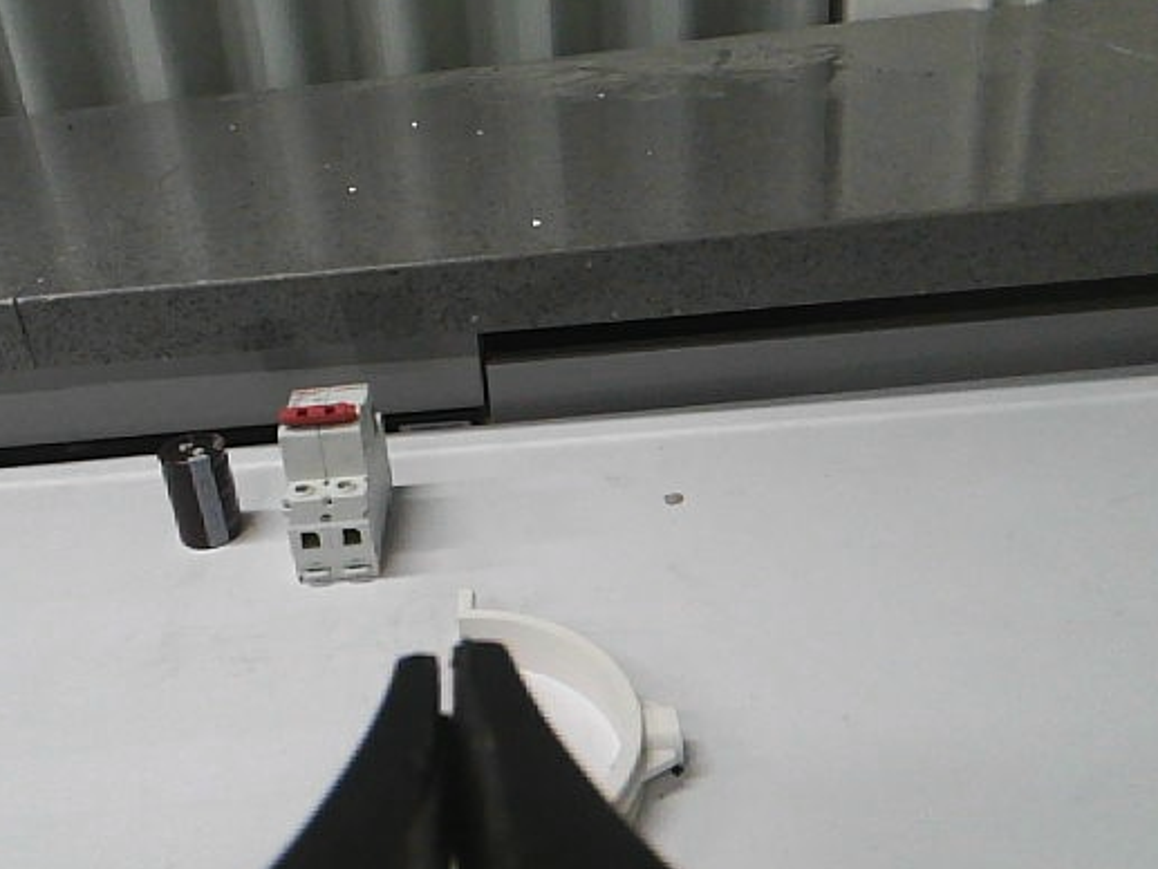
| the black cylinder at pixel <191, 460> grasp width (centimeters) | 2.9 |
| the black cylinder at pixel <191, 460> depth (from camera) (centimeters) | 49.4 |
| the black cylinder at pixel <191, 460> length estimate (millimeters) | 52 |
